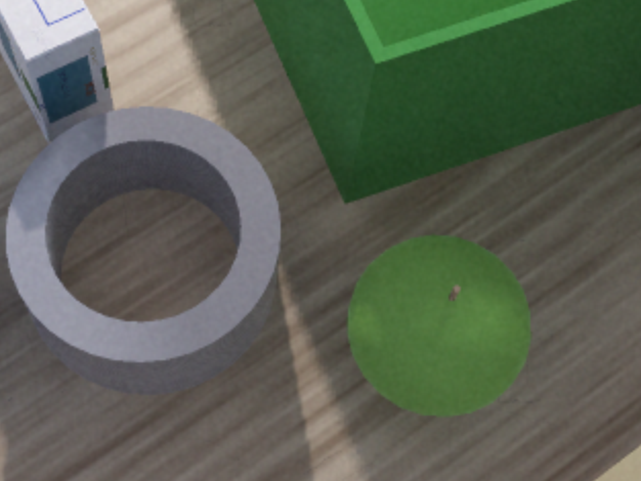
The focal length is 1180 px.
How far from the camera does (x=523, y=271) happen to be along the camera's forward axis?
1.666ft

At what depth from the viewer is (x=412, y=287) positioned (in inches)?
17.14

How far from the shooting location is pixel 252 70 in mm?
535

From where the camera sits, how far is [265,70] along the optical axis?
0.535m

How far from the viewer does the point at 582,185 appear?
1.721ft

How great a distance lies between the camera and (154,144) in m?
0.468

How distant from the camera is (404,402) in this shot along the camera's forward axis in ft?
1.465

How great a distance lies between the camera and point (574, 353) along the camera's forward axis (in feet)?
1.627

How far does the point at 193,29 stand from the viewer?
0.541 m
